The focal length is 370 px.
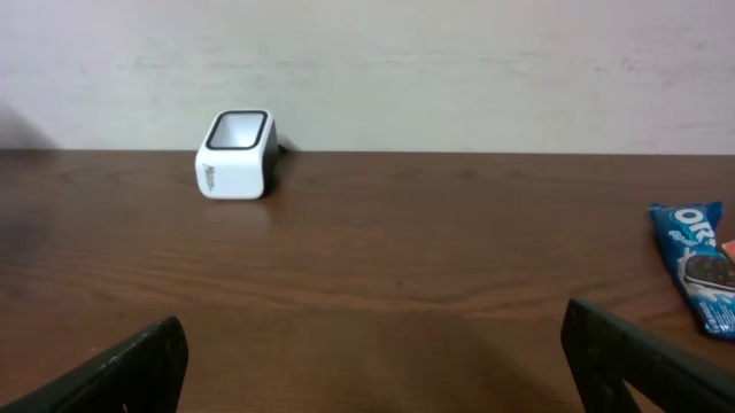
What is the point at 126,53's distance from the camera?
22.16 inches

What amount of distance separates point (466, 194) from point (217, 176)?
32.1 cm

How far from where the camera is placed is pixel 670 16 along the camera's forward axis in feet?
1.566

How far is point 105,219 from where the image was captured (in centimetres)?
45.9

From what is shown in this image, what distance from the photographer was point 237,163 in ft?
1.510

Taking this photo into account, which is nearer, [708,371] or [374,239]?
[708,371]

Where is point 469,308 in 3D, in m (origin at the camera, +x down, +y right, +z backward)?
(0.089, 0.091, -0.321)

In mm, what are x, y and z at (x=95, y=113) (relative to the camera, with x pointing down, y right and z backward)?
(-155, -452, -622)

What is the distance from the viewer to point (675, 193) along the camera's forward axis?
18.63 inches

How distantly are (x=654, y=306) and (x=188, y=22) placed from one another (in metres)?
0.647

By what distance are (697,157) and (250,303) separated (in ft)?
2.194

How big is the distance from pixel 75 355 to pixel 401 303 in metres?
0.266

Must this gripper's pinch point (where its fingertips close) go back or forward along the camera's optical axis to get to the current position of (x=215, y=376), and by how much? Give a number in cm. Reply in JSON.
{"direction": "forward", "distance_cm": 17.7}

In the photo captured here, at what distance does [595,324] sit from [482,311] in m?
0.249

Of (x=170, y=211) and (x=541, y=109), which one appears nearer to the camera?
(x=170, y=211)

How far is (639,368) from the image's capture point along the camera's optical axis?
6.9 cm

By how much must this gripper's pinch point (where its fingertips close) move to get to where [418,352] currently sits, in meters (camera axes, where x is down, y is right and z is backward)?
(0.078, 0.042, -0.189)

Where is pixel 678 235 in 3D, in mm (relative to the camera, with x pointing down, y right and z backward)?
(30, 303, -355)

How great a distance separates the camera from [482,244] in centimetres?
39.5

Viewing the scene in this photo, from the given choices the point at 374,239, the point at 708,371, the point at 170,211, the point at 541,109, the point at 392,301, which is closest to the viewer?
the point at 708,371

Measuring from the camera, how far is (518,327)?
30.1 cm

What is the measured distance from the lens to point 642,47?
1.632 feet

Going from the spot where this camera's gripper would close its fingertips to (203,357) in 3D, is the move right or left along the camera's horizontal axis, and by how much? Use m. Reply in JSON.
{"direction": "left", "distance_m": 0.124}

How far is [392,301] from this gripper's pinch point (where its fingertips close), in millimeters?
243

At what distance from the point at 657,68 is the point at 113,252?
28.64 inches

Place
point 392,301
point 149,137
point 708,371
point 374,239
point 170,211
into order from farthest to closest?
1. point 149,137
2. point 170,211
3. point 374,239
4. point 392,301
5. point 708,371

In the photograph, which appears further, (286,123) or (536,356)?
(286,123)
